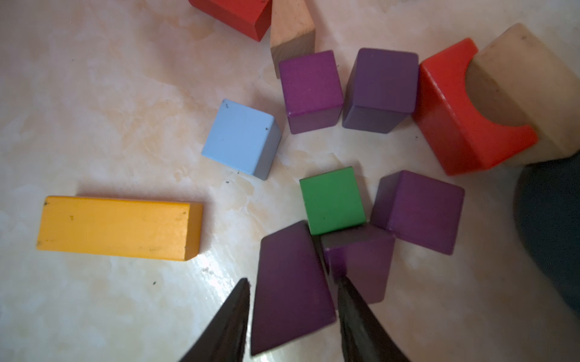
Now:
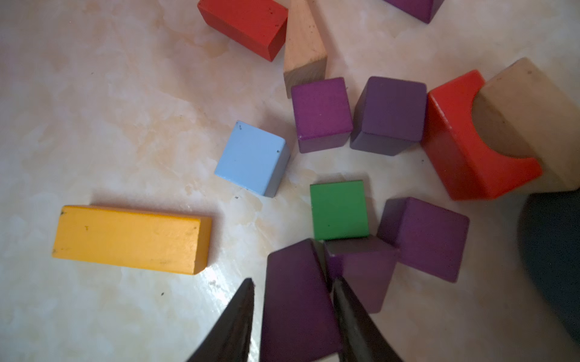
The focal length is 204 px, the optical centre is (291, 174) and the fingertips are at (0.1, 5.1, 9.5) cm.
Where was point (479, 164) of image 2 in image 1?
[474, 135]
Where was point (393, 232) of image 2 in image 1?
[387, 207]
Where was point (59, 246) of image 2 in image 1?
[44, 237]
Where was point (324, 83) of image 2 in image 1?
[313, 57]
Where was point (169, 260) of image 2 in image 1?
[158, 246]
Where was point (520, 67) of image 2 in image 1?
[514, 33]
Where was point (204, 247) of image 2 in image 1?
[195, 233]
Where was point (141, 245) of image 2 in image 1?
[129, 233]
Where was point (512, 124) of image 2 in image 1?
[506, 92]
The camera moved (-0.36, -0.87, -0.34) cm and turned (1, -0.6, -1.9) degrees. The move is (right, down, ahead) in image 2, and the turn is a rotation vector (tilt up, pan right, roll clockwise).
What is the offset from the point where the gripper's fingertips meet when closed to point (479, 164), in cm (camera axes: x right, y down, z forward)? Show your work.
Same point in image 1: (474, 135)
Lens distortion: small, but non-square pixels can throw off triangulation
Depth by eye ≈ 9.9 cm
Right of the camera = (x - centre x) · depth / focal length = (479 - 291) · 9.9 / 204 = 9.1 cm
Down from the camera = (y - centre y) · depth / focal length = (164 - 174) · 9.9 / 204 = -0.5 cm
From the fingertips = (right, down, depth) - fingertips = (9.1, -0.5, 9.9) - (0.1, 5.1, 9.5) = (9.0, -5.6, 0.4) cm
Would the fingertips close on that exact spot? no
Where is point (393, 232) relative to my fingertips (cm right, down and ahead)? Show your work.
Same point in image 1: (387, 207)
Lens distortion: small, but non-square pixels can throw off triangulation
Depth by eye ≈ 10.2 cm
Right of the camera ≈ 5.1 cm
Down from the camera ≈ 2.7 cm
From the fingertips = (right, down, depth) - fingertips = (5.1, 2.7, 10.2) - (0.1, 5.1, 9.5) = (5.0, -2.4, 0.7) cm
Would the fingertips close on that exact spot? no
